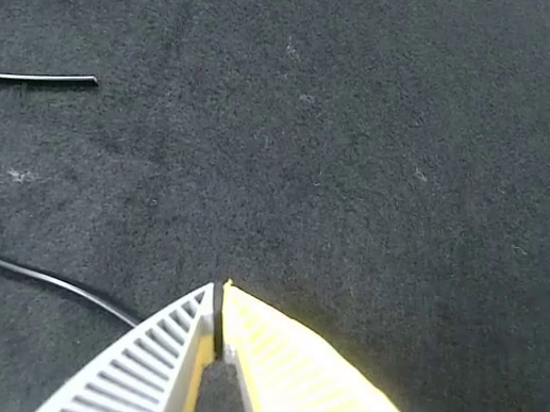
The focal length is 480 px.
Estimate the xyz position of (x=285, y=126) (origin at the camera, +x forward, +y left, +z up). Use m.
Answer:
(0.220, -0.005, 0.036)

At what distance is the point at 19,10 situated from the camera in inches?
8.93

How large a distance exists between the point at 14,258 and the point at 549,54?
28.1 cm

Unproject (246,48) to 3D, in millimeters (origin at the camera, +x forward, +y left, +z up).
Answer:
(239, 14, 77)

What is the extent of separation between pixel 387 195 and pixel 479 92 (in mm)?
84

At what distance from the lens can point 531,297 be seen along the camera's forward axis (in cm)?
20.0

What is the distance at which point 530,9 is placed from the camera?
0.288 m

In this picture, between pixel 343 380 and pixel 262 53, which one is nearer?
pixel 343 380

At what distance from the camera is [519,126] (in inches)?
9.58

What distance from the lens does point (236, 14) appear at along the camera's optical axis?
0.249m

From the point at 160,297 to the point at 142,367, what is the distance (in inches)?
3.11

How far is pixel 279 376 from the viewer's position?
9.7cm

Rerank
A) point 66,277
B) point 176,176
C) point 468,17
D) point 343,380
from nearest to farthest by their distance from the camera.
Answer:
point 343,380, point 66,277, point 176,176, point 468,17

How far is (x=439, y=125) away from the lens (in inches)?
9.26

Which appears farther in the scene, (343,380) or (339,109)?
(339,109)

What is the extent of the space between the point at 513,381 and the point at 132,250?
0.149m

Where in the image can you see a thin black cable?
[12,266]

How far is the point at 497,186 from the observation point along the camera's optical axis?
0.224 meters
